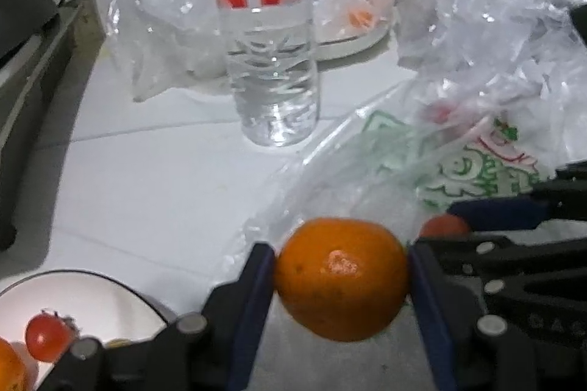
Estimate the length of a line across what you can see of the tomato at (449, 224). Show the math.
Actual span ≈ 2.4 cm
Endpoints: (422, 226), (466, 224)
Span in pixels = √((466 − 422)² + (226 − 224)²) = 44 px
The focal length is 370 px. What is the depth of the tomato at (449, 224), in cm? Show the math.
Depth = focal length × actual span / span in pixels = 370 × 2.4 / 44 = 20.2 cm
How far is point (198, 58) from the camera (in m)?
0.323
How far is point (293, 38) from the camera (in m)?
0.229
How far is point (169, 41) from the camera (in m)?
0.303
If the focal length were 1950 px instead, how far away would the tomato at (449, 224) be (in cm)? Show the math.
Depth = focal length × actual span / span in pixels = 1950 × 2.4 / 44 = 106.4 cm
